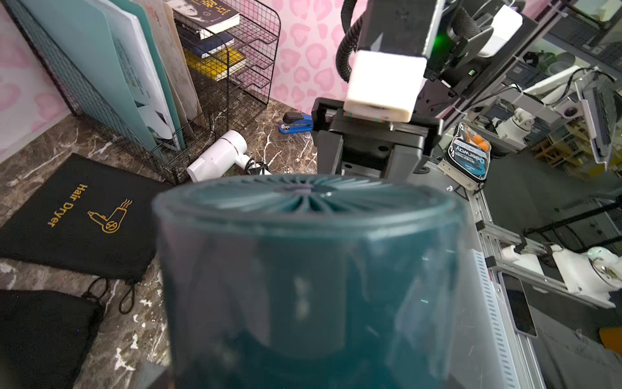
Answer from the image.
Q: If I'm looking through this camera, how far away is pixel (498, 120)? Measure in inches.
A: 45.5
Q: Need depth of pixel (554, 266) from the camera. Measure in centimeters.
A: 73.7
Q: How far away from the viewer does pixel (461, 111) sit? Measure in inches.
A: 20.4
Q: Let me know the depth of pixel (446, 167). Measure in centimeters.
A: 84.9
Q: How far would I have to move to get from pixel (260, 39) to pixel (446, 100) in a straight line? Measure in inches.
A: 20.7
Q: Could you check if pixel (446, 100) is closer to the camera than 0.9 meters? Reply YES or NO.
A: YES
